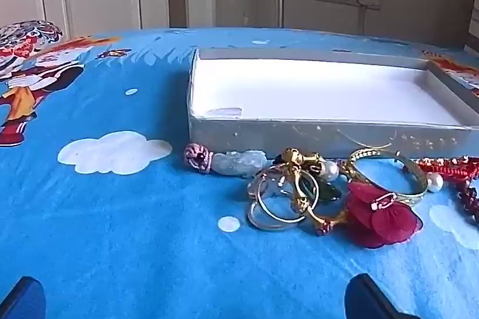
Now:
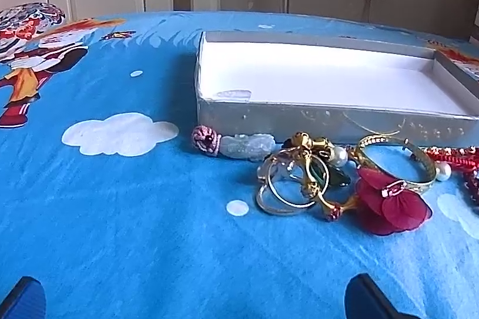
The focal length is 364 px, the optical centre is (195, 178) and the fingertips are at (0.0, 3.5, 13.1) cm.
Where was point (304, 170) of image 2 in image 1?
[293, 186]
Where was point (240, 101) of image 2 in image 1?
[231, 119]
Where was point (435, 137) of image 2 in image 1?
[428, 148]
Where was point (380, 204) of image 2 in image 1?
[370, 217]
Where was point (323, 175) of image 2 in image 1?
[313, 190]
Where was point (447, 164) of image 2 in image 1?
[439, 174]
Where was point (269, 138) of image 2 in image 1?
[260, 155]
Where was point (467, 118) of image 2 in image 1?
[459, 128]
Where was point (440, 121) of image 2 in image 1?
[432, 132]
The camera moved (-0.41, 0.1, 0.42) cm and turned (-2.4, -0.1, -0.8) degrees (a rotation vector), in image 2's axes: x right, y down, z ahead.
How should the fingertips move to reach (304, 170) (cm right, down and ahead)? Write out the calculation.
Match in image 1: (293, 186)
Lens distortion: small
Corrected for the turn = (293, 186) rotated by (2.4, 0.1, 0.8) degrees = (294, 172)
Shift in x = 294 - 304 = -10 px
Pixels from centre = 294 - 195 = 99 px
Depth = (focal length · move right - pixels from centre · move ahead) / shift = (364 · (-0.41) - 99 · 0.42) / (-10) = (-149.24 - 41.58) / (-10) = -190.82 / (-10) = 19.1 cm
Right of the camera ≈ 5.9 cm
Down from the camera ≈ -0.4 cm
Offset = (right, down, depth) - fingertips = (5.9, -0.4, 19.1) - (0.0, 3.5, 13.1) = (5.9, -3.9, 6.0) cm
Would the fingertips close on that exact spot? no
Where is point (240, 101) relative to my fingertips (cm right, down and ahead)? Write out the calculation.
Match in image 1: (231, 119)
Lens distortion: small
Corrected for the turn = (231, 119) rotated by (2.4, 0.1, 0.8) degrees = (233, 104)
Shift in x = 233 - 240 = -7 px, too small to triangulate
Depth ≈ 22.8 cm
Right of the camera = (x - centre x) · depth / focal length = (240 - 195) · 22.8 / 364 = 2.8 cm
Down from the camera = (y - centre y) · depth / focal length = (101 - 178) · 22.8 / 364 = -4.8 cm
Offset = (right, down, depth) - fingertips = (2.8, -4.8, 22.8) - (0.0, 3.5, 13.1) = (2.8, -8.3, 9.7) cm
Would the fingertips close on that exact spot? no
